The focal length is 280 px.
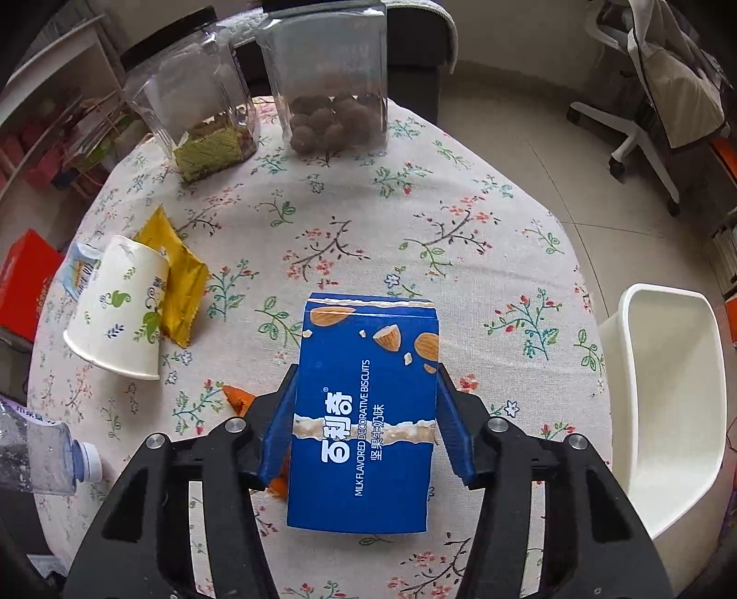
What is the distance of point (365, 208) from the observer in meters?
0.194

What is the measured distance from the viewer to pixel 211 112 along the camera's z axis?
0.575 ft

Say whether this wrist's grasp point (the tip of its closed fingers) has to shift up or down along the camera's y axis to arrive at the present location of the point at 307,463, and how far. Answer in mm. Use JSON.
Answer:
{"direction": "down", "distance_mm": 23}

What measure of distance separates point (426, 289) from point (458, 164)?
0.468 feet

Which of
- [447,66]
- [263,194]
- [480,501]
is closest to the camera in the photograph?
[480,501]

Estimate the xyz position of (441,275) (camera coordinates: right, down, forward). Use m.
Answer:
(0.044, -0.016, 0.169)

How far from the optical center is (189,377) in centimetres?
15.1

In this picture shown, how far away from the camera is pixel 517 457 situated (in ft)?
0.200

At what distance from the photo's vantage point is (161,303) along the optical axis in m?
0.152

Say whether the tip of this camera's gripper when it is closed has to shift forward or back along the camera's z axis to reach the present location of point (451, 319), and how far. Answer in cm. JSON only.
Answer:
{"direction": "forward", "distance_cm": 2.8}

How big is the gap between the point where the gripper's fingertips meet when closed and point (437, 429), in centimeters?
4.4

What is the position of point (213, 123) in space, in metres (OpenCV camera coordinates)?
(-0.135, -0.156, 0.186)

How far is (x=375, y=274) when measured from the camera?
17.2 cm

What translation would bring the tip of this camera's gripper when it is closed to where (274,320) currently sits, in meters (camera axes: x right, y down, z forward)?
(-0.057, -0.025, 0.034)

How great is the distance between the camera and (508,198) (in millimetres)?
201

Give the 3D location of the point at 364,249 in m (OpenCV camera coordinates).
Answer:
(-0.003, -0.033, 0.180)

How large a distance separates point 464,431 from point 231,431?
0.069 m

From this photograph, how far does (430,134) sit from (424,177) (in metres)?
0.079

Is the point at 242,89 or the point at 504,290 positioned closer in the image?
the point at 504,290

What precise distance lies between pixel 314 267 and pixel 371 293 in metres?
0.041

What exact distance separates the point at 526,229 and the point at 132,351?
0.904 ft

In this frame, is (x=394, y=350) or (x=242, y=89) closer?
(x=394, y=350)

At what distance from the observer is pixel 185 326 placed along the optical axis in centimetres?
15.6

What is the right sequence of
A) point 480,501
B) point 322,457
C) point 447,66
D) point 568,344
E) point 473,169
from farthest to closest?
point 447,66
point 473,169
point 568,344
point 480,501
point 322,457

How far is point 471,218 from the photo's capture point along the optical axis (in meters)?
0.188

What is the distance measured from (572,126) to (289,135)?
3.555 ft
